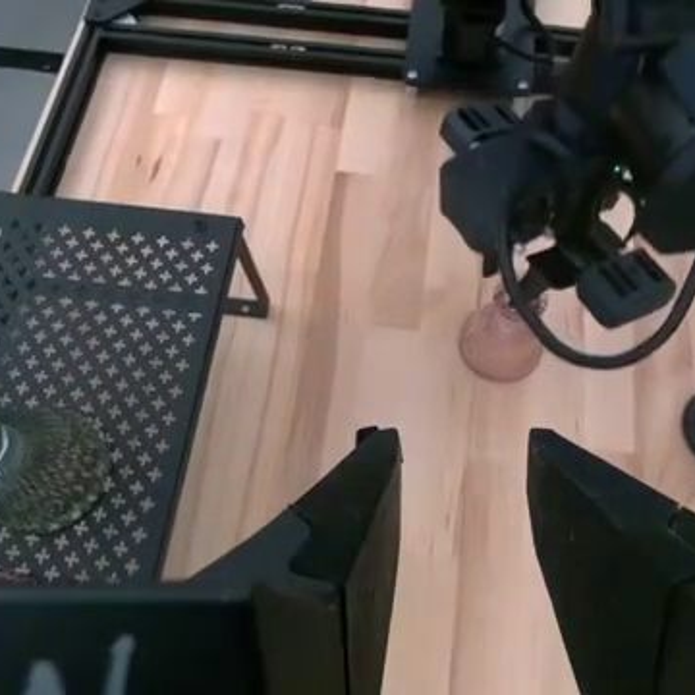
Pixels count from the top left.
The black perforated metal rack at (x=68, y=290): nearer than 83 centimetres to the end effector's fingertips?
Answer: Yes
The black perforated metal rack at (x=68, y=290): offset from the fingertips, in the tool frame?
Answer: 22.1 centimetres to the left, 3.8 centimetres down, 27.4 centimetres forward
